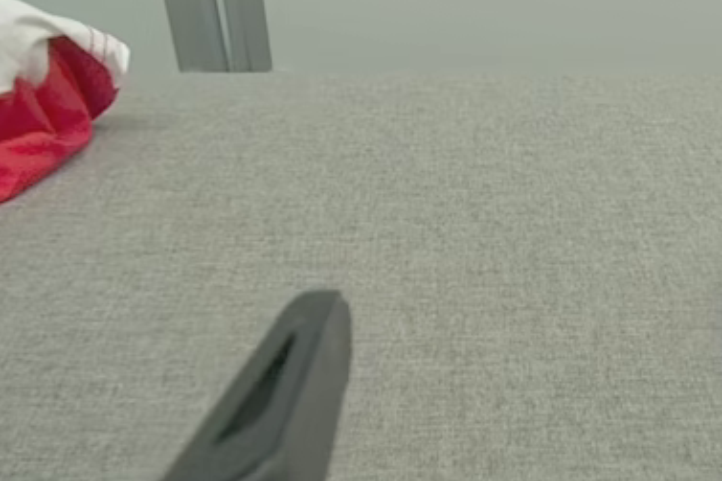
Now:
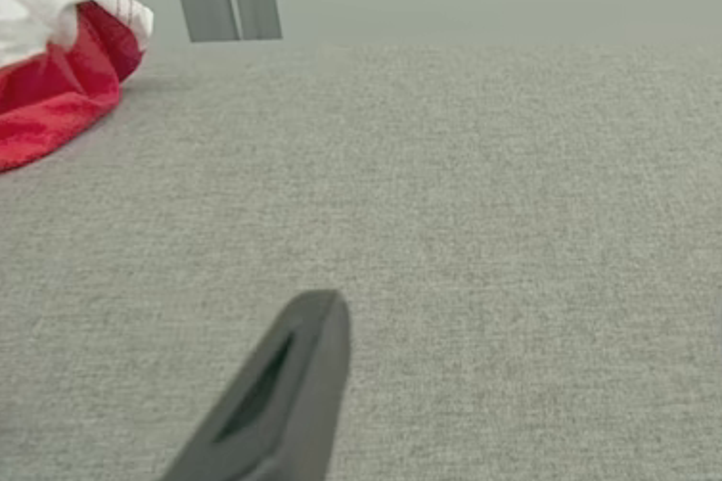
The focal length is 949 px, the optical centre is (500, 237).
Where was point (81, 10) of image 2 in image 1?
[53, 45]
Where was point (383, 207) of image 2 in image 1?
[363, 271]
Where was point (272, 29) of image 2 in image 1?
[262, 60]
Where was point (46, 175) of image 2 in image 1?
[6, 223]
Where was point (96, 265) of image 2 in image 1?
[52, 328]
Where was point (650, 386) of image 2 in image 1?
out of view
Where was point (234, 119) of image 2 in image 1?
[210, 165]
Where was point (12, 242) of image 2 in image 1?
out of view
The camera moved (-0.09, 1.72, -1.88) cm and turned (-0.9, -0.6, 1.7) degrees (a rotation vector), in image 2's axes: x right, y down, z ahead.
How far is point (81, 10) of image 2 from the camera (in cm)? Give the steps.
Same point in image 1: (53, 45)
Lens distortion: small
With the camera's turn undone = (53, 45) rotated by (0.9, 0.6, -1.7) degrees = (58, 44)
Shift in y = 44 - 10 = 34 px
Pixels from centre = 44 - 237 = -193 px
Depth = (focal length * move down - pixels from centre * move ahead) / shift = (949 * 1.72 - (-193) * (-1.88)) / 34 = (1632.28 - 362.84) / 34 = 1269.44 / 34 = 37.3 cm
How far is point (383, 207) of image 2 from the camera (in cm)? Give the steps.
Same point in image 1: (363, 271)
Lens distortion: small
With the camera's turn undone = (363, 271) rotated by (0.9, 0.6, -1.7) degrees = (374, 260)
Shift in y = 260 - 207 = 53 px
Pixels from centre = 260 - 237 = 23 px
Depth = (focal length * move down - pixels from centre * move ahead) / shift = (949 * 1.72 - 23 * (-1.88)) / 53 = (1632.28 - (-43.24)) / 53 = 1675.52 / 53 = 31.6 cm
